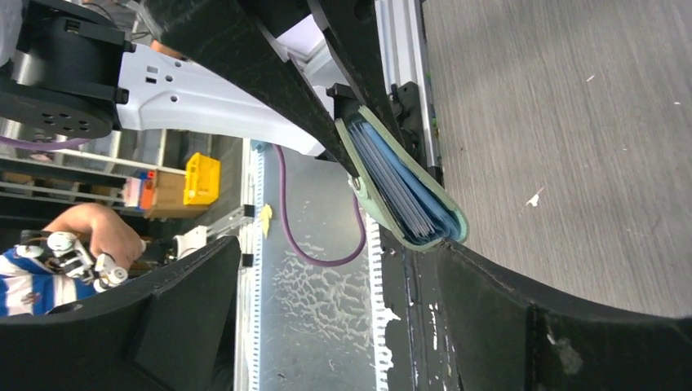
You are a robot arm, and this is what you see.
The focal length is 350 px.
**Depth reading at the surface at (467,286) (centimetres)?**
approximately 11.0cm

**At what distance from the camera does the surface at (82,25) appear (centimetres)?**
approximately 28.0cm

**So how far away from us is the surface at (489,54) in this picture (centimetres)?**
approximately 40.9cm

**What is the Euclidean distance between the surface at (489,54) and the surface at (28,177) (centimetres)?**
approximately 439.8cm

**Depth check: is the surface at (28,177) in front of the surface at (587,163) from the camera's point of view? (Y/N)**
N

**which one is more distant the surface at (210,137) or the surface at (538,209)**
the surface at (210,137)

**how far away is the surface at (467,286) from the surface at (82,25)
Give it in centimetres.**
approximately 34.3cm

